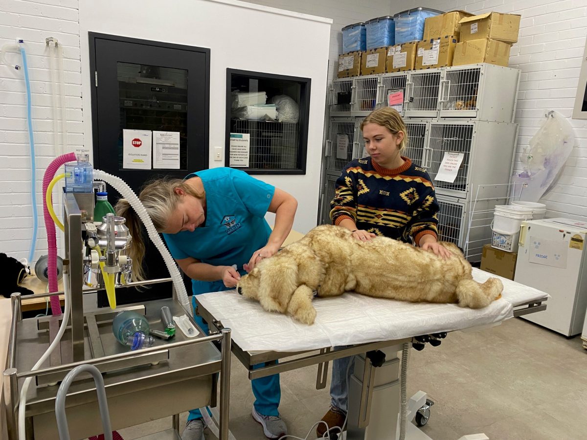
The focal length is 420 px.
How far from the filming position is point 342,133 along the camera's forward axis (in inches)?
194

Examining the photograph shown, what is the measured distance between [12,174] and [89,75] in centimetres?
84

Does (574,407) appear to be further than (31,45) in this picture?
No

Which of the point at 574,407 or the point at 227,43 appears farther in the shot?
the point at 227,43

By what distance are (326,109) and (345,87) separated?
0.37 meters

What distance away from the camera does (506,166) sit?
12.4 feet

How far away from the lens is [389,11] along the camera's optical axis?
5289mm

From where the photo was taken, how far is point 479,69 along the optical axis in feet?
11.0

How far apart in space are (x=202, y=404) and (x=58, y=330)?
17.1 inches

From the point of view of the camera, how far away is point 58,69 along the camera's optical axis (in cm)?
277

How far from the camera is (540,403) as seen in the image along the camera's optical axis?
229 cm

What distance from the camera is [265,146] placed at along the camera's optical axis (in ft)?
11.8

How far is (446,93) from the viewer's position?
3592mm

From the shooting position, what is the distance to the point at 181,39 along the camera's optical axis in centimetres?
305

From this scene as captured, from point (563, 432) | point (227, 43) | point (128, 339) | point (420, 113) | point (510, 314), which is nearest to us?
point (128, 339)

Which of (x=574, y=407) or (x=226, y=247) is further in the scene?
(x=574, y=407)

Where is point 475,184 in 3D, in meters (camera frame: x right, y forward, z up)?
(1.56, 3.58, 0.30)

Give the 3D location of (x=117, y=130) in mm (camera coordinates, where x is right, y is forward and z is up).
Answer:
(-1252, 2979, 636)

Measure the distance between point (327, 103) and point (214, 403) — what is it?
4.43m

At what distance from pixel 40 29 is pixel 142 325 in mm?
2557

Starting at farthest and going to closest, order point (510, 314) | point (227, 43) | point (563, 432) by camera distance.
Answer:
1. point (227, 43)
2. point (563, 432)
3. point (510, 314)

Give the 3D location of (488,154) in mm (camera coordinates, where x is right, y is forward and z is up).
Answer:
(1663, 3570, 561)

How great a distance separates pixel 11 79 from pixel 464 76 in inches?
132
